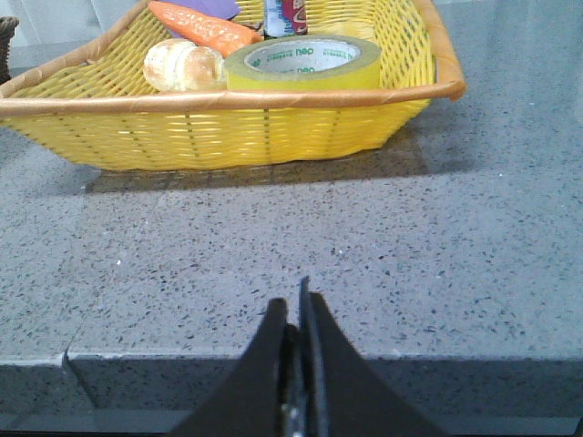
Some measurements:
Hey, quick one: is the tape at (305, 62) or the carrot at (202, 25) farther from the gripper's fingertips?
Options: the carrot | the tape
the carrot
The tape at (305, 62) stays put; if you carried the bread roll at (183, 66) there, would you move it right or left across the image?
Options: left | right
right
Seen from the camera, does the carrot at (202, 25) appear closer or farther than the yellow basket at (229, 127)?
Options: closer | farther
farther
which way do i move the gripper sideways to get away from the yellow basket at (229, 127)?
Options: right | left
right
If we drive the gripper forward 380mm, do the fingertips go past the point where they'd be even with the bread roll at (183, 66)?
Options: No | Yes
Yes
